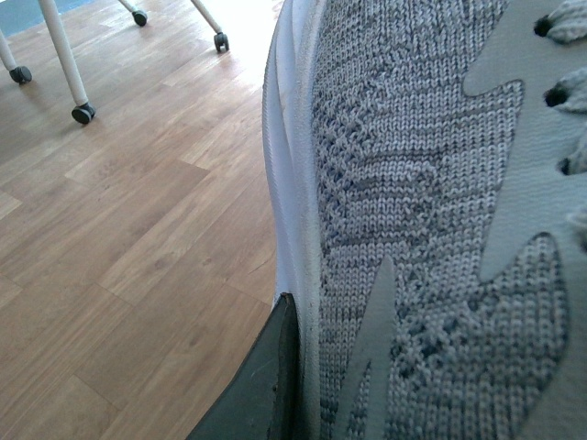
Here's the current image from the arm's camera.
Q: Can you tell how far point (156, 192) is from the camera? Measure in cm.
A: 81.2 cm
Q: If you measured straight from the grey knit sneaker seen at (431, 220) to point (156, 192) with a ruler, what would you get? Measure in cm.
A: 81.5 cm
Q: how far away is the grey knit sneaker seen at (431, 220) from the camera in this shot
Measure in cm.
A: 7.0 cm
